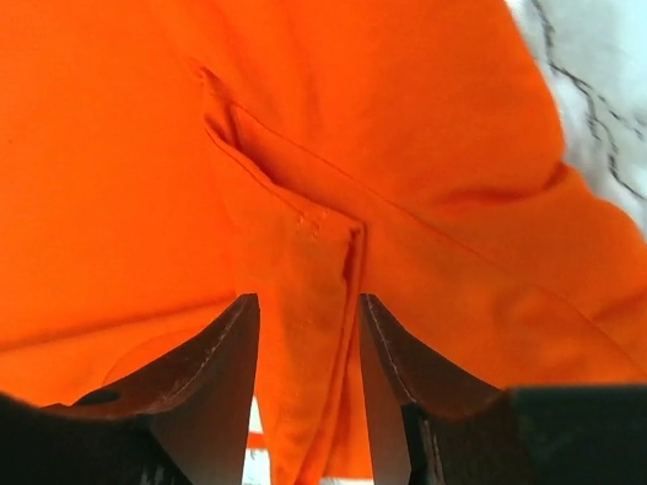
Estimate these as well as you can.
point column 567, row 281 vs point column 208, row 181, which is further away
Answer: point column 208, row 181
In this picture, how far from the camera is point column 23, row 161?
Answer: 22.2 centimeters
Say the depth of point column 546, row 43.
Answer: 14.4 centimeters
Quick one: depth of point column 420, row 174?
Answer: 15.6 centimeters
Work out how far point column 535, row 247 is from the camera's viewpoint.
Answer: 14.4 centimeters
